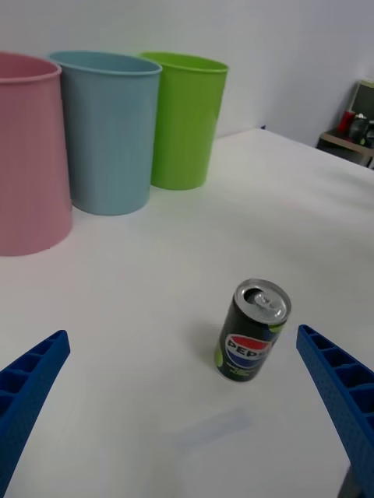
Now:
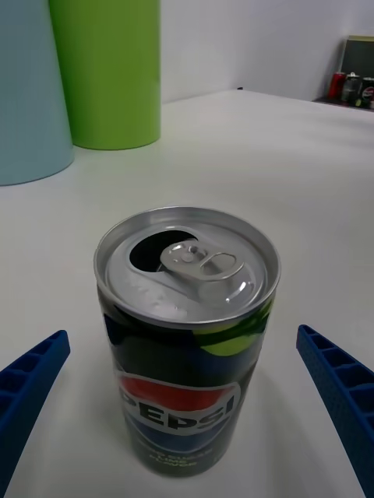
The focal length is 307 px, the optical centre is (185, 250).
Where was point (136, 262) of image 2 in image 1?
[245, 297]
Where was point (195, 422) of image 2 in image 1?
[256, 354]
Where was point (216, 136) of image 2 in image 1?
[246, 183]
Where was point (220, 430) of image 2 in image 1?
[261, 361]
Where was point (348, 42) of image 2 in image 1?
[361, 86]
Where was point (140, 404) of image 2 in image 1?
[238, 346]
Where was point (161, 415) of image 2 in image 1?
[245, 350]
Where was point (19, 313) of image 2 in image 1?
[150, 304]
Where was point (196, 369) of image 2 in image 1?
[264, 334]
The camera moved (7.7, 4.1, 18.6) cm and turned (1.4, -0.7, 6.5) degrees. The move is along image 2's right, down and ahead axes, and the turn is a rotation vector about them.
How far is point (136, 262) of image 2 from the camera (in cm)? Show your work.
Match in image 1: (245, 297)
Lens distortion: small
Corrected for the turn = (245, 297) rotated by (-1.4, 0.7, -6.5) degrees = (255, 297)
Disparity in x = 255 - 136 = 119 px
Pixels from centre = 255 - 185 = 70 px
Depth = (focal length · move right - pixels from centre · move ahead) / disparity = (307 · 7.7 - 70 · 18.6) / 119 = (2363.9 - 1302) / 119 = 1061.9 / 119 = 8.9 cm
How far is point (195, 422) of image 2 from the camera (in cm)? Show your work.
Match in image 1: (256, 354)
Lens distortion: small
Corrected for the turn = (256, 354) rotated by (-1.4, 0.7, -6.5) degrees = (272, 354)
Disparity in x = 272 - 195 = 77 px
Pixels from centre = 272 - 185 = 87 px
Depth = (focal length · move right - pixels from centre · move ahead) / disparity = (307 · 7.7 - 87 · 18.6) / 77 = (2363.9 - 1618.2) / 77 = 745.7 / 77 = 9.7 cm
